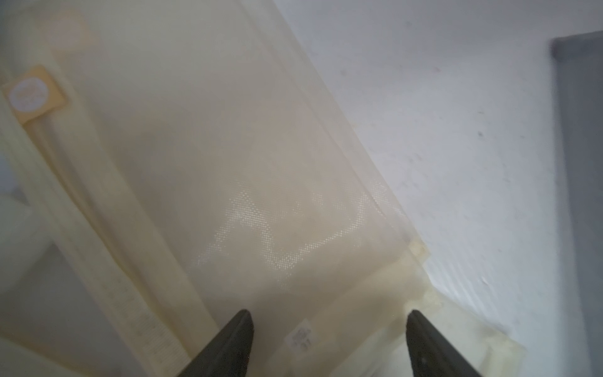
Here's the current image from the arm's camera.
(1) Is the point at 210,114 out past 50 millimeters from the camera? Write 1 for yes and 0 for no.
Solution: 1
(2) Is the distance from the camera to the point at 163,185 greater than the distance to the point at 400,58? Write 1 for yes and 0 for no.
Solution: 0
(3) Of the point at 236,304 and the point at 459,121, is the latter farther from the camera? Write 1 for yes and 0 for no.
Solution: 1
(4) Give me the depth of the point at 307,112. [mm] Tell me briefly.
Solution: I'd say 116 millimeters.
